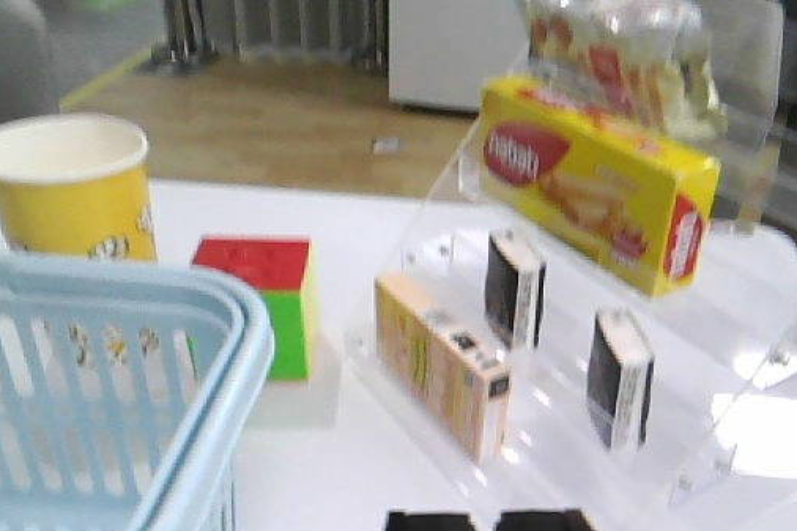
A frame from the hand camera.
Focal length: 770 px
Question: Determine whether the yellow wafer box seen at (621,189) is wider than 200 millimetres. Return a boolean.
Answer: False

